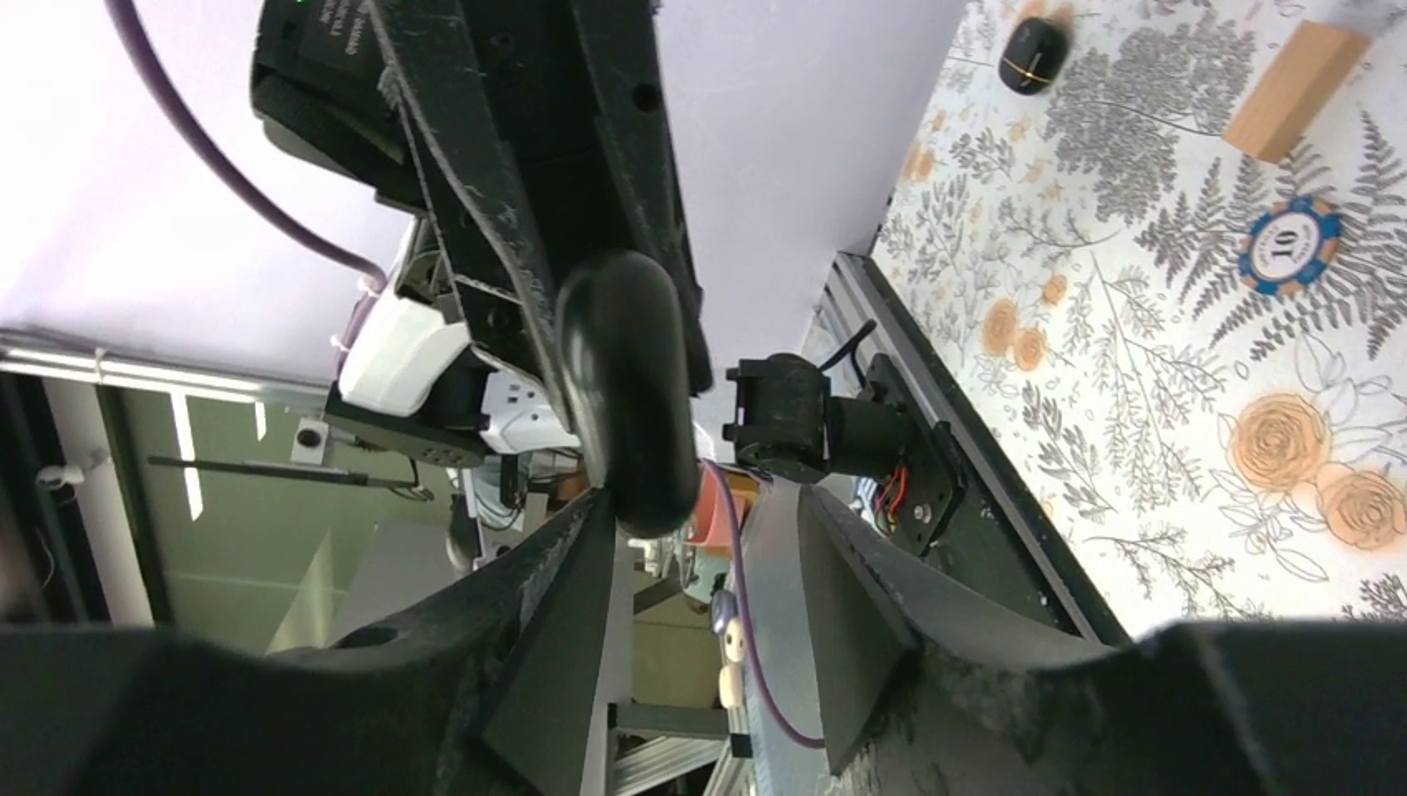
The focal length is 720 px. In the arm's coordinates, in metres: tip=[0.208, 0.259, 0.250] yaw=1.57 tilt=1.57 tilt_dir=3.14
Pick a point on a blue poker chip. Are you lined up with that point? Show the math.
Blue poker chip: pixel (1291, 239)
Spot straight below the gripper: (706, 494)
Offset right in the picture ≈ 0.008 m
Offset up in the picture ≈ 0.156 m
Picture right, in the arm's axes = (cos(yaw), sin(yaw)) = (cos(1.57), sin(1.57)) = (0.001, 1.000)
Picture up, in the arm's axes = (-sin(yaw), cos(yaw)) = (-1.000, 0.001)
Move = offset right × picture right + offset up × picture up = 0.008 × (0.001, 1.000) + 0.156 × (-1.000, 0.001) = (-0.156, 0.008) m
Target = tip + move = (0.208, 0.259) + (-0.156, 0.008) = (0.052, 0.267) m
Length of the move = √((-0.156)² + 0.008²) = 0.156 m
Lined up (within 0.02 m)? 0.156 ≥ 0.02, so no
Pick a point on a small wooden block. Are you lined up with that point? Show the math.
Small wooden block: pixel (1321, 53)
Spot straight below the gripper: (706, 494)
Offset right in the picture ≈ 0.060 m
Offset up in the picture ≈ 0.204 m
Picture right, in the arm's axes = (cos(yaw), sin(yaw)) = (cos(1.57), sin(1.57)) = (0.001, 1.000)
Picture up, in the arm's axes = (-sin(yaw), cos(yaw)) = (-1.000, 0.001)
Move = offset right × picture right + offset up × picture up = 0.060 × (0.001, 1.000) + 0.204 × (-1.000, 0.001) = (-0.204, 0.060) m
Target = tip + move = (0.208, 0.259) + (-0.204, 0.060) = (0.004, 0.319) m
Length of the move = √((-0.204)² + 0.060²) = 0.213 m
Lined up (within 0.02 m)? 0.213 ≥ 0.02, so no
